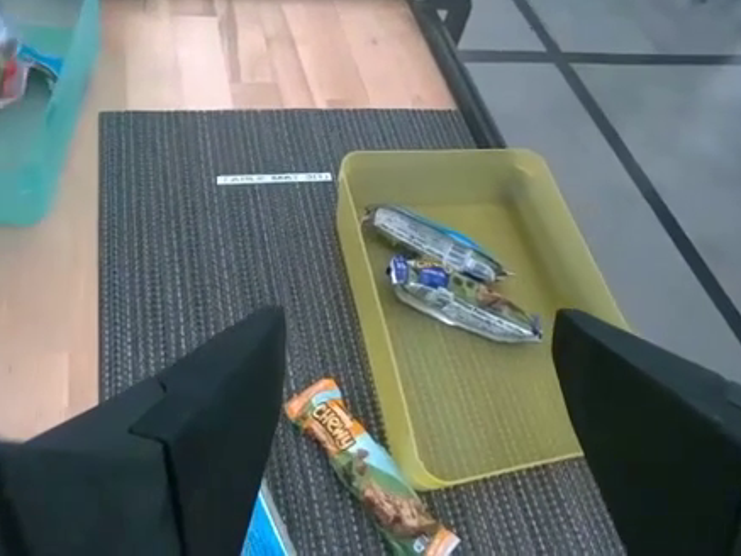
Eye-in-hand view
What side-to-side motion aligns the claw with the shallow yellow tray at pixel <468, 394>? Answer in centimeters. Roughly is fine. Format: JSON Positive means right. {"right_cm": 6}
What vertical correction in the tool frame aligns the tool tip with the shallow yellow tray at pixel <468, 394>? Answer in centimeters. Roughly is fine. Format: JSON Use signs: + is up. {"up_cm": -19}
Would the hand remain short of the shallow yellow tray at pixel <468, 394> following a 42 centimetres forward move along its axis? Format: JSON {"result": false}
